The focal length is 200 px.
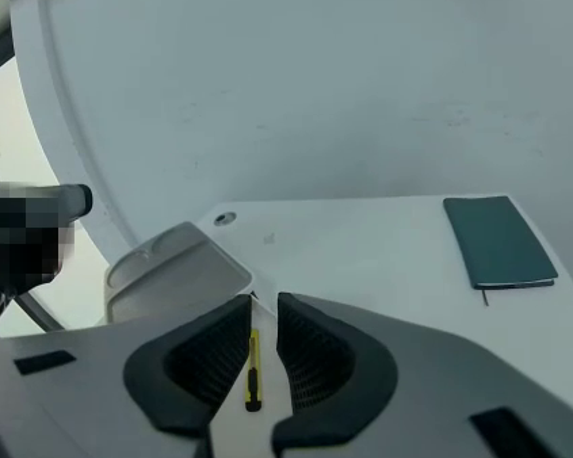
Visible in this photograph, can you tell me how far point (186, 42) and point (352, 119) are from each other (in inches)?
24.73

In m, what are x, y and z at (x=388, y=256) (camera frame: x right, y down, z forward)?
(0.171, 0.050, 0.334)

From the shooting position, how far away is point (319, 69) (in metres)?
0.578

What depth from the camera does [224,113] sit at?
1.742ft

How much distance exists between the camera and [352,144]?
0.746m

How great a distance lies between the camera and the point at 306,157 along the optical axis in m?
0.720

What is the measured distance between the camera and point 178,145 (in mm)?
519

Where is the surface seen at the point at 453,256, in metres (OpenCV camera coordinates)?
(0.271, 0.054, 0.292)

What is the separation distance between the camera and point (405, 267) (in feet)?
1.010

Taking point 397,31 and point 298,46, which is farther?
point 298,46

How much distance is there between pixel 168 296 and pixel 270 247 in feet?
0.710

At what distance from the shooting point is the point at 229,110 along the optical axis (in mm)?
534

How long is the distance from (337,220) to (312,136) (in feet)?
1.309

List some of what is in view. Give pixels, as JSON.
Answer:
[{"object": "utility knife", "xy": [253, 371]}]

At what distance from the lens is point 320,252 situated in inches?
14.98

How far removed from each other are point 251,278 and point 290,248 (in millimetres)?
155

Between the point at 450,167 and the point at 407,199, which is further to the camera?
the point at 450,167

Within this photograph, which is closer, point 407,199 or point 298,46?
point 407,199
